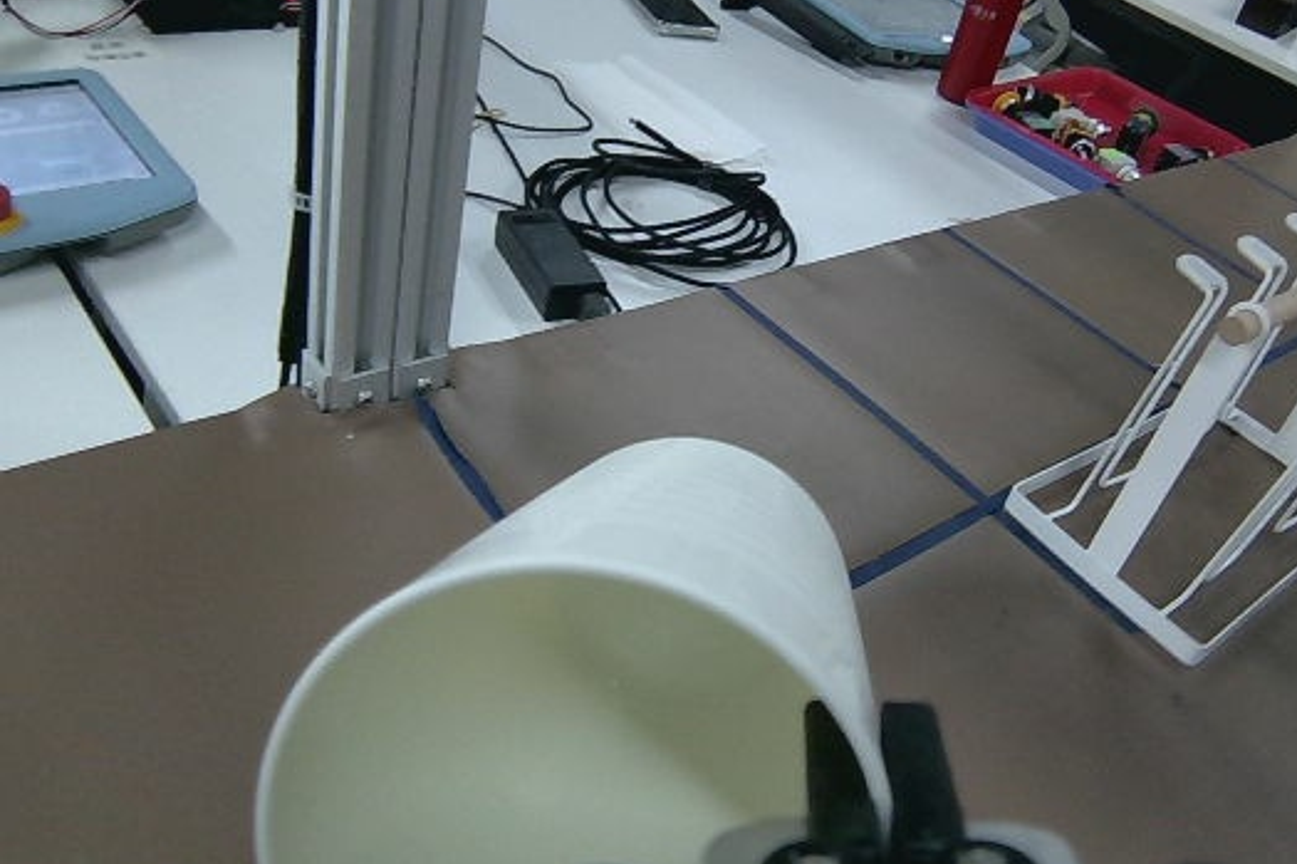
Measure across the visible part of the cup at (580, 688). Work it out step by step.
True size ≈ 8.1 cm
Edges: (268, 748), (857, 636)
Apparent size = √((857 − 268)² + (748 − 636)²) = 600 px
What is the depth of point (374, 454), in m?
0.552
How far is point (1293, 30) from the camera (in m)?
2.069
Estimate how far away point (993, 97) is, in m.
1.328
